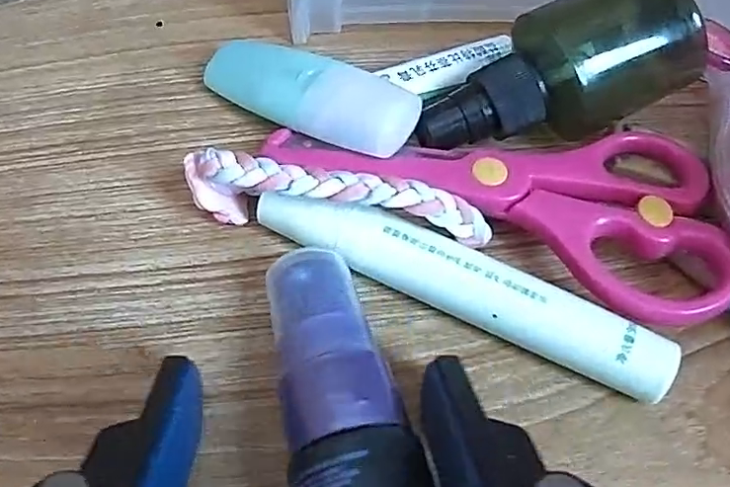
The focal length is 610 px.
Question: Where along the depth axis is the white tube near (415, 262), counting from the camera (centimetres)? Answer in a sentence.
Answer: In this image, the depth of the white tube near (415, 262) is roughly 13.4 centimetres.

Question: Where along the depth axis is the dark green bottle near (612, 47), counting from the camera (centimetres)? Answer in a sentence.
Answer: In this image, the depth of the dark green bottle near (612, 47) is roughly 15.1 centimetres.

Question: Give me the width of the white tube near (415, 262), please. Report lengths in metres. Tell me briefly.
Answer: The white tube near (415, 262) has a width of 0.016 metres.

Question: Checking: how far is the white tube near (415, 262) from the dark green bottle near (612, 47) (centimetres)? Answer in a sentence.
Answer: Measured point to point, the white tube near (415, 262) and the dark green bottle near (612, 47) are 8.6 centimetres apart.

